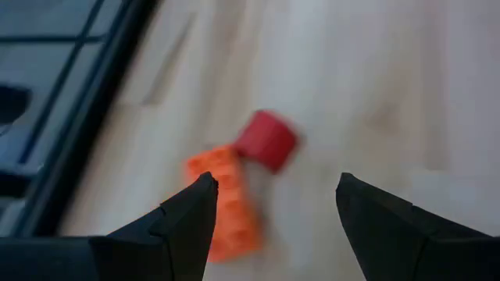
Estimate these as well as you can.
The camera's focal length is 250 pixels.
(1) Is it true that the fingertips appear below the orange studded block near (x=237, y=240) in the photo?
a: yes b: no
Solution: b: no
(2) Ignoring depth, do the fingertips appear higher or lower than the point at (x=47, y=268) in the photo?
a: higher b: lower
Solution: a: higher
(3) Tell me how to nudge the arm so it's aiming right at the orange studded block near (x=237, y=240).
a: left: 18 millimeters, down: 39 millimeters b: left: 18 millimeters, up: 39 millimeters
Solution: a: left: 18 millimeters, down: 39 millimeters
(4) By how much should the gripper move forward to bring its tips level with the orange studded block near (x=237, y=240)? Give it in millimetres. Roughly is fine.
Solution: 11 millimeters
